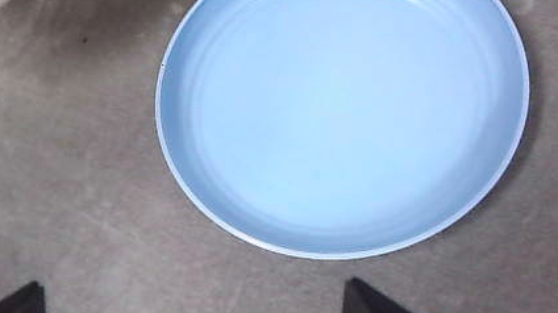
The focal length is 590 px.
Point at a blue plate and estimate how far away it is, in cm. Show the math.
Position in the image: (342, 86)
Edges: (157, 96), (527, 96)
Apparent size = 527 - 157 = 370 px
Actual size ≈ 19.7 cm
Depth = focal length × actual size / apparent size = 590 × 19.7 / 370 = 31.4 cm
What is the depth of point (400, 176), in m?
0.319
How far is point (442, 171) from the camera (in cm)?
31.2
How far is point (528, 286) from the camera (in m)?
0.290
